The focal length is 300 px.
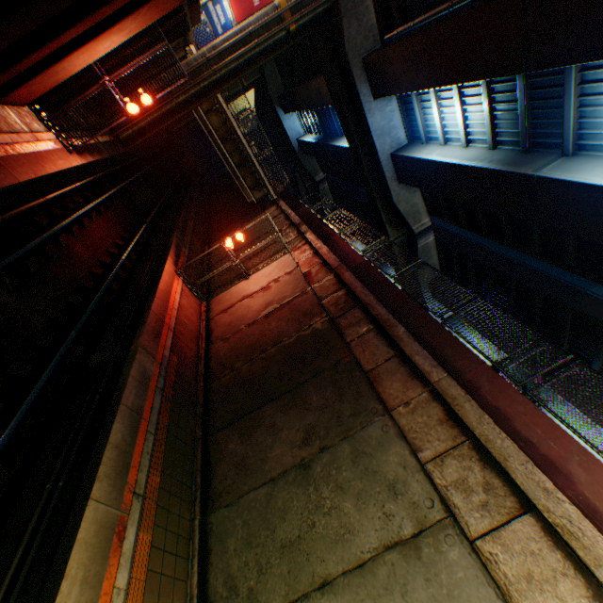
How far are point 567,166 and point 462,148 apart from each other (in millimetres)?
5920

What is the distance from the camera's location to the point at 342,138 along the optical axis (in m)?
29.2

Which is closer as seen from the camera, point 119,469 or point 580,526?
point 580,526

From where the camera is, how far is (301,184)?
2334 inches

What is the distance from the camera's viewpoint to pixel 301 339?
9.49 meters

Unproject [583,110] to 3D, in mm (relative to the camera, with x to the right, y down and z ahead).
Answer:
(9184, -6209, 9812)

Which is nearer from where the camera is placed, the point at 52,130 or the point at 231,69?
the point at 52,130

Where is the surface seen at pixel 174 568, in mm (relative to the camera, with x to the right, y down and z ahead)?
(-2318, 4886, 5516)

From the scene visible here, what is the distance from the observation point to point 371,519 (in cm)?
520

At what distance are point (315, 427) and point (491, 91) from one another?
14904 millimetres

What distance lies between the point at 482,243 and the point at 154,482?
22882 millimetres

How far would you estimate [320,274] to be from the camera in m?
11.8

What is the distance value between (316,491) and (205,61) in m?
19.3

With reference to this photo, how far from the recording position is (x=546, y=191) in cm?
1087

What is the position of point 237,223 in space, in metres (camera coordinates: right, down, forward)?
(-4.77, -5.83, 22.62)

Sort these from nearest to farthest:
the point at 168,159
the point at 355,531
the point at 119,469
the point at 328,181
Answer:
the point at 355,531 < the point at 119,469 < the point at 168,159 < the point at 328,181

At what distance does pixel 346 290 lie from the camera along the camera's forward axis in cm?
1023

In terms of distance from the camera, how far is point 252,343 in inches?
416

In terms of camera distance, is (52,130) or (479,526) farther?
(52,130)

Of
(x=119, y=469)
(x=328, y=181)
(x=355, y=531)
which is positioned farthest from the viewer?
(x=328, y=181)

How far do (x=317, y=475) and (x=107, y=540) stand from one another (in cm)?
367

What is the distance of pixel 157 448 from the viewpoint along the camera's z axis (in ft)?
22.1

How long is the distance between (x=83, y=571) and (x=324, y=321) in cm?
730
